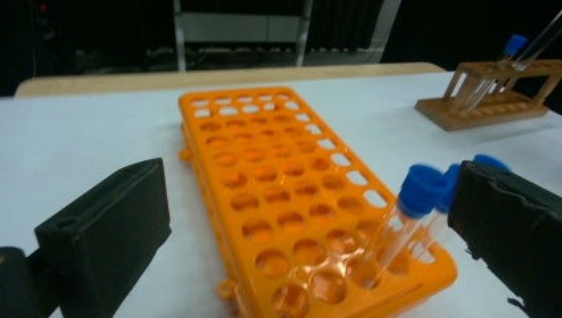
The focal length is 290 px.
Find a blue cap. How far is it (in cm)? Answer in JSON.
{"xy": [426, 186], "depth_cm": 10.9}
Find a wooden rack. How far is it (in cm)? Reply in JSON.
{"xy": [504, 106], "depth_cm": 46.0}
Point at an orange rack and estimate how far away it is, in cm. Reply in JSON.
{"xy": [298, 202], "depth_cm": 19.1}
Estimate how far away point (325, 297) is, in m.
0.147
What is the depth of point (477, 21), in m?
1.129
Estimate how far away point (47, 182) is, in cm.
23.6
